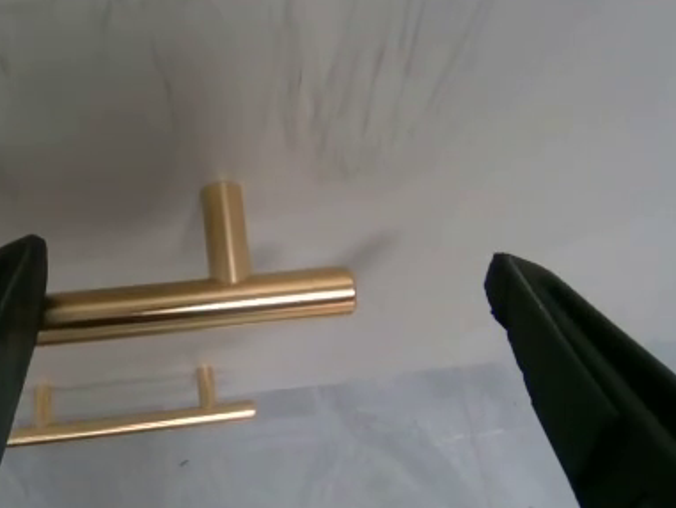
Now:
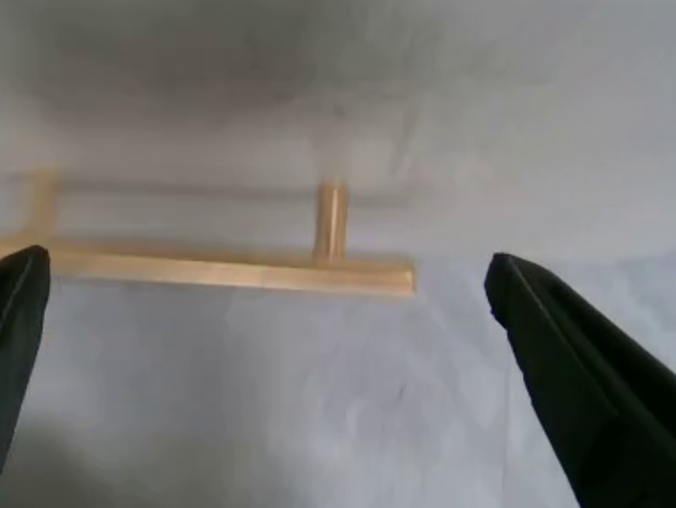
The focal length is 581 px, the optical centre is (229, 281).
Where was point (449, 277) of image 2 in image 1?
[410, 438]
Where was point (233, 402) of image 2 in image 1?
out of view
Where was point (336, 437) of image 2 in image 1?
out of view
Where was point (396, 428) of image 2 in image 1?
out of view
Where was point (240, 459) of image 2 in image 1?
out of view
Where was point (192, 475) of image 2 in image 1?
out of view
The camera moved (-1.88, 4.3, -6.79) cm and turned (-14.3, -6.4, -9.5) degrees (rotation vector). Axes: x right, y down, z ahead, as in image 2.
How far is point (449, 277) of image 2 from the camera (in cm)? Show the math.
In image 1: (410, 438)
Lens distortion: small
Corrected for the turn = (410, 438) rotated by (14.3, 6.4, 9.5) degrees = (458, 326)
Disparity in y = 326 - 277 = 49 px
Pixels from centre = 326 - 281 = 45 px
Depth = (focal length * move down - pixels from centre * move ahead) / disparity = (581 * 4.3 - 45 * (-6.79)) / 49 = (2498.3 - (-305.55)) / 49 = 2803.85 / 49 = 57.2 cm
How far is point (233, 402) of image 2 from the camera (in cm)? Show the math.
In image 1: out of view, so can't triangulate
Depth ≈ 57.2 cm
